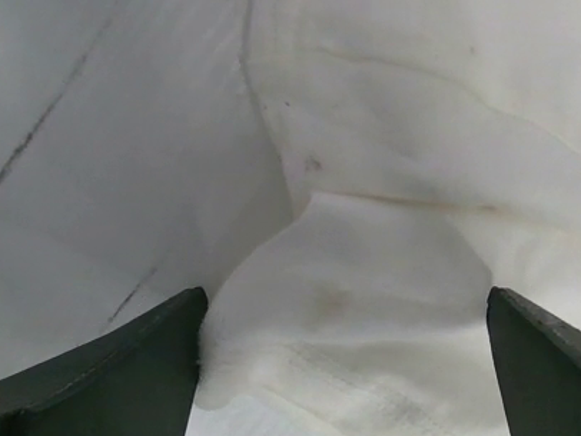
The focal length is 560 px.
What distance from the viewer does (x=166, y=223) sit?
0.471ft

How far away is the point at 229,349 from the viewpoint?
0.144 meters

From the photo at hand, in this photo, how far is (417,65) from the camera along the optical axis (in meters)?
0.136

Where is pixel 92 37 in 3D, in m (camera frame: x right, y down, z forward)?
(-0.043, -0.039, 0.128)

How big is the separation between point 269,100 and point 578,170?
8.7 centimetres

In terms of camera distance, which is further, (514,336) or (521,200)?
(521,200)

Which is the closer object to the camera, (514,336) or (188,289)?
(514,336)

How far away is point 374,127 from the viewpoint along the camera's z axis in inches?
5.40

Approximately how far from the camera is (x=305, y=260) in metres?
0.142

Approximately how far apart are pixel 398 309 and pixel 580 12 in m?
0.090

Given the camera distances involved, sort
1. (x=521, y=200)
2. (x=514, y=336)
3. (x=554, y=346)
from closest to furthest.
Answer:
1. (x=554, y=346)
2. (x=514, y=336)
3. (x=521, y=200)

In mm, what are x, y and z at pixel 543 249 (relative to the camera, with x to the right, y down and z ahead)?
(72, 9, 153)

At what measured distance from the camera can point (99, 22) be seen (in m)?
0.127

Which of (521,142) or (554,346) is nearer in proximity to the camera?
(554,346)

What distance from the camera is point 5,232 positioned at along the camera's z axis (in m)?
0.139

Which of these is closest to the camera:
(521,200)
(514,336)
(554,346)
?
(554,346)

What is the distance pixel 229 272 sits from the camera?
0.149m

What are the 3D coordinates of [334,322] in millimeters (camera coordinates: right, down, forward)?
(11, 27, 144)

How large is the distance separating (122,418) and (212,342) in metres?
0.044

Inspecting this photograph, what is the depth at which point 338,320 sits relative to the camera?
144 millimetres

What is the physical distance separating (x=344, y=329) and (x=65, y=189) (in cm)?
7.6

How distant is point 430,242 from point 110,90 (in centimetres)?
8.5

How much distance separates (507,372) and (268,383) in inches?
2.56
